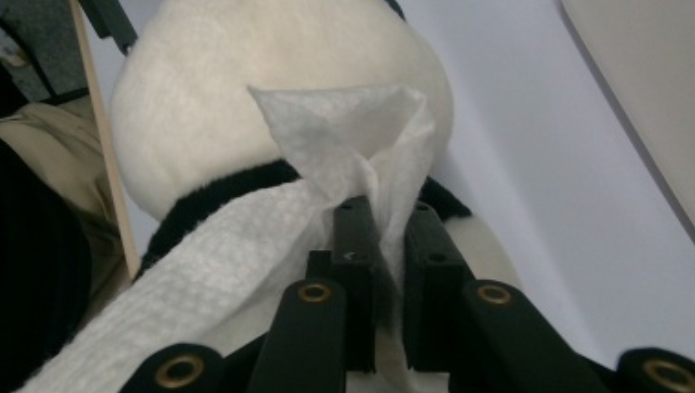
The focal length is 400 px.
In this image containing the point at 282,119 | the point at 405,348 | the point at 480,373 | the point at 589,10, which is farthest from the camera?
the point at 589,10

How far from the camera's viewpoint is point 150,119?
0.148m

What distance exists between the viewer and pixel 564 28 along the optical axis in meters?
0.285

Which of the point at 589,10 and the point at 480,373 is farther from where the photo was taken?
the point at 589,10

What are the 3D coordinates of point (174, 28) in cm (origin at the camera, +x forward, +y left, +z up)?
(15.0, 6.6, 6.4)

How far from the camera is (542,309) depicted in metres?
0.223

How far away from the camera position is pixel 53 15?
3.713 ft

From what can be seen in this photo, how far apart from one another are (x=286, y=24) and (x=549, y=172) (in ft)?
0.617

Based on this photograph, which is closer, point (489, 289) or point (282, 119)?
point (489, 289)

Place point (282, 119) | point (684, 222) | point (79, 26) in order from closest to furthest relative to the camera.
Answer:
point (282, 119) → point (684, 222) → point (79, 26)

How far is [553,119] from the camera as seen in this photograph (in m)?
0.262

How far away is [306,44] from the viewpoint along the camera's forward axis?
14.6cm

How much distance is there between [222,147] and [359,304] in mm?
84

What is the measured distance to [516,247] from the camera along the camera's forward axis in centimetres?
23.4

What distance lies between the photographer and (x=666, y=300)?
225 mm

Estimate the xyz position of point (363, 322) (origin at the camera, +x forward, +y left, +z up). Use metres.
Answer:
(0.078, -0.003, -0.025)

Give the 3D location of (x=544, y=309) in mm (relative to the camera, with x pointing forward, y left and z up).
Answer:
(223, -110, -64)

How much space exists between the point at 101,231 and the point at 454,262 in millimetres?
382

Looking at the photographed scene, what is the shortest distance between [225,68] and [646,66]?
0.825 feet

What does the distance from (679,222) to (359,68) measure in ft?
0.734

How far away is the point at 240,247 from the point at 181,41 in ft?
0.293

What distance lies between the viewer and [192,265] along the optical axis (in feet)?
0.335
